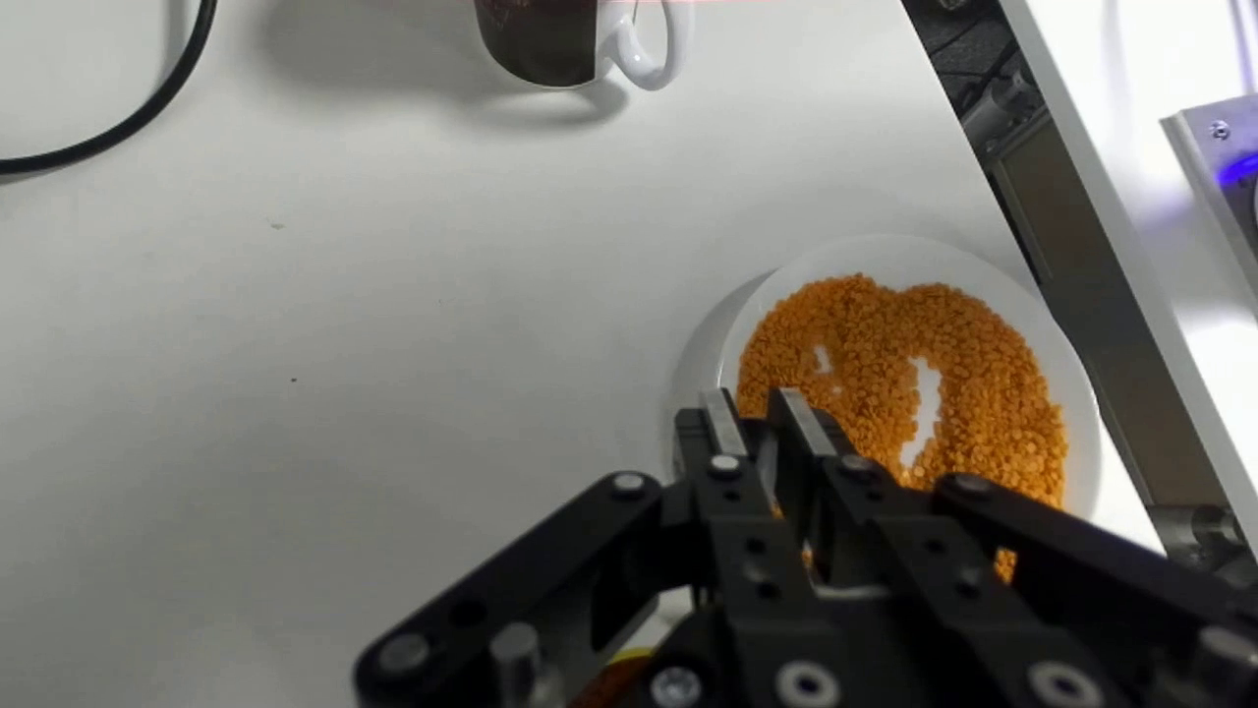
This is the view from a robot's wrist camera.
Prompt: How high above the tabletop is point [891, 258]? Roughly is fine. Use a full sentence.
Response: Relative to the tabletop, the height of point [891, 258] is 17 mm.

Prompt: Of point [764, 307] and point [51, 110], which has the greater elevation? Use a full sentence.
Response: Of point [764, 307] and point [51, 110], point [764, 307] is higher.

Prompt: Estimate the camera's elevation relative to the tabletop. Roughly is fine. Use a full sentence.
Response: The lens's height over the tabletop is 331 mm.

